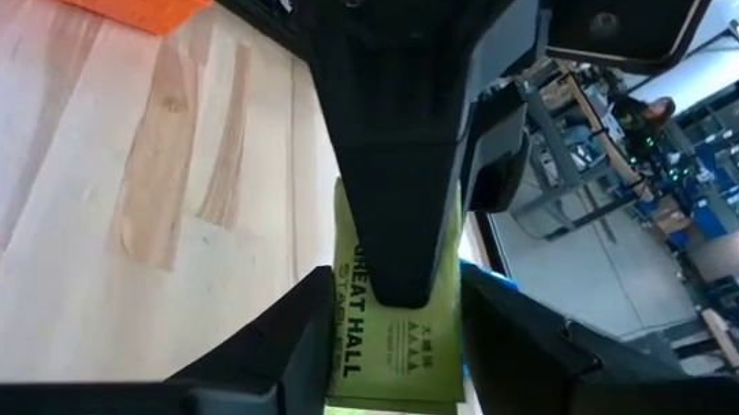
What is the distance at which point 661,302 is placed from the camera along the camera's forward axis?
3986 mm

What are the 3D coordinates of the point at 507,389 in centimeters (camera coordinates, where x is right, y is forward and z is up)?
(2.5, 7.9, -3.2)

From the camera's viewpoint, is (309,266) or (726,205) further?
(726,205)

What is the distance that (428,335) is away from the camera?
0.093 meters

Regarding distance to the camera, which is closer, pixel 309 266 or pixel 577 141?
pixel 309 266

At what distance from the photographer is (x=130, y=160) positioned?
0.998 ft

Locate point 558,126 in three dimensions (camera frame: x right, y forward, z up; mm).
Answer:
(1397, 3329, 603)

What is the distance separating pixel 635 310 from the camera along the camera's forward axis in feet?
12.872

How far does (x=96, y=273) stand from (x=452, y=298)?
234 millimetres

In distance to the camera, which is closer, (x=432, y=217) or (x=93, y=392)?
(x=93, y=392)

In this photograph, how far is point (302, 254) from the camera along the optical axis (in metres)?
0.379

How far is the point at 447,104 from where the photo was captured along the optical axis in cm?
8.2

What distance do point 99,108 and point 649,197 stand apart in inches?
142.20

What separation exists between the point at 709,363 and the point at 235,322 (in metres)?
3.227

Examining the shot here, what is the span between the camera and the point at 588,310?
11.164ft

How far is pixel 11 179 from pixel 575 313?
3478 mm

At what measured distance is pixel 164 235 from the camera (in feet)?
0.967

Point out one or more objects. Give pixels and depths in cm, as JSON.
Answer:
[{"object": "green packet lettered GREAT HALL", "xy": [392, 340], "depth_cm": 9.2}]
